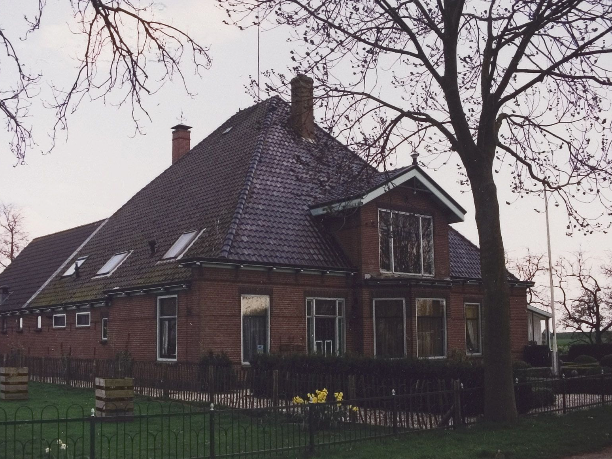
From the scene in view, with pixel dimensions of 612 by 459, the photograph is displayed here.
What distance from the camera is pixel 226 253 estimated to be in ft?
65.2

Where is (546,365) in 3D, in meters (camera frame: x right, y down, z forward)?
(10.24, 5.80, 28.57)

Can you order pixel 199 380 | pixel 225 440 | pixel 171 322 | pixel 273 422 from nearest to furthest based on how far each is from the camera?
pixel 225 440, pixel 273 422, pixel 199 380, pixel 171 322

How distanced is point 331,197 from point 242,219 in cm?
376

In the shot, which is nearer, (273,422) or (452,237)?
(273,422)

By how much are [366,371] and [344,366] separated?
678 mm

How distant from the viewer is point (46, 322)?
1150 inches

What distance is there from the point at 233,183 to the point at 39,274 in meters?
15.0

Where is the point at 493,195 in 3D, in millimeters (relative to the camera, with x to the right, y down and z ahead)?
(4031, -729, 14410)

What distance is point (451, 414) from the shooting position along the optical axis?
1367 cm

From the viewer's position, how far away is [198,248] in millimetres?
21253

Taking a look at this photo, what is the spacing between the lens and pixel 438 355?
23.8m

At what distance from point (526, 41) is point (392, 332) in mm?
11575

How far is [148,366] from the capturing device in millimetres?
18838

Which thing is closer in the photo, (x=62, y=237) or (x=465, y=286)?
(x=465, y=286)

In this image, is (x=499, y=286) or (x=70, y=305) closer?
(x=499, y=286)

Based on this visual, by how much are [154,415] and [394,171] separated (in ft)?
52.1

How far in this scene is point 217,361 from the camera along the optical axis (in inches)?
737

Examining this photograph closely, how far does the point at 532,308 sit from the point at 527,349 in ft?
24.5

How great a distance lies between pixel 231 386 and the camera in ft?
52.3

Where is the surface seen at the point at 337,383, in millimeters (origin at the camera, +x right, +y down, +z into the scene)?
(684, 3309, 14428)

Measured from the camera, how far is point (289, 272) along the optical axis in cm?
2157

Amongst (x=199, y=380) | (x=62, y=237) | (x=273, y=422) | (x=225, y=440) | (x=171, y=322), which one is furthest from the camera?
(x=62, y=237)
